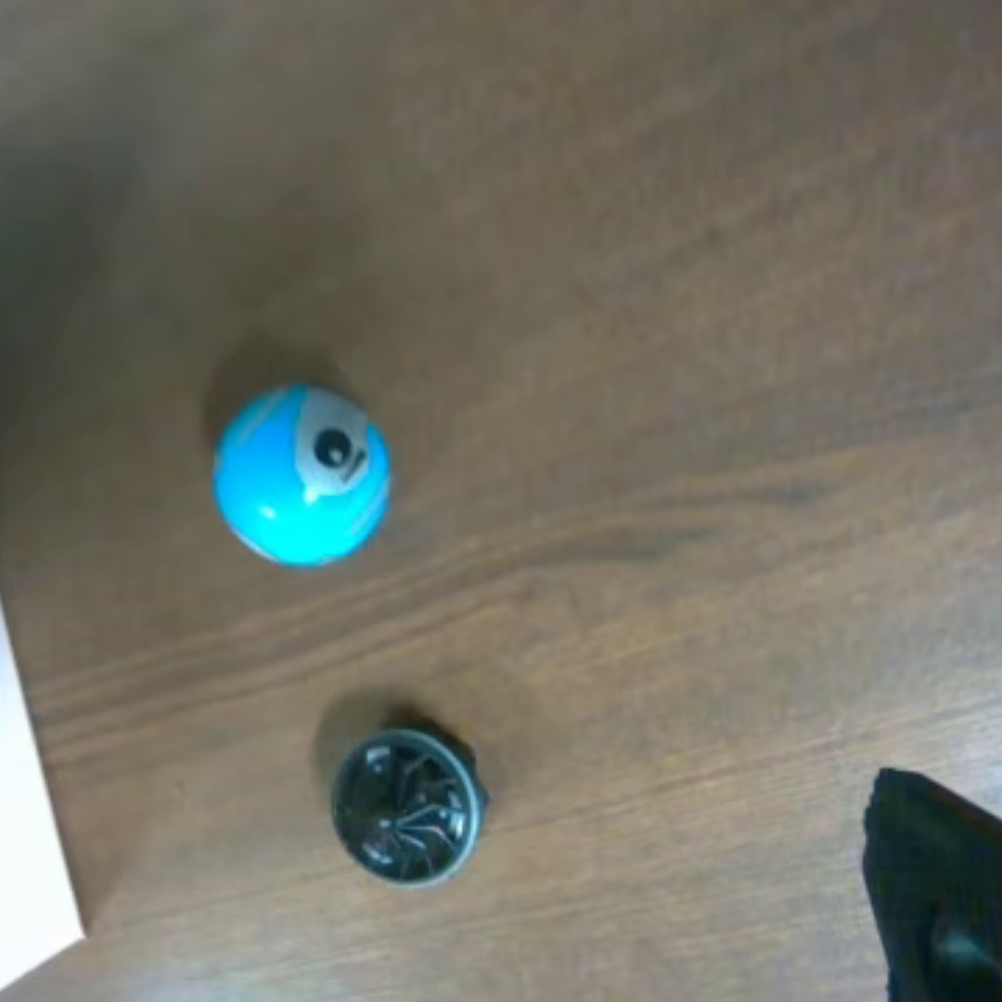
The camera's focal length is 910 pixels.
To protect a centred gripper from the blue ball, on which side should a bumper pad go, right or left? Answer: left
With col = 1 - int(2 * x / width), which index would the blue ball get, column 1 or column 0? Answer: column 1
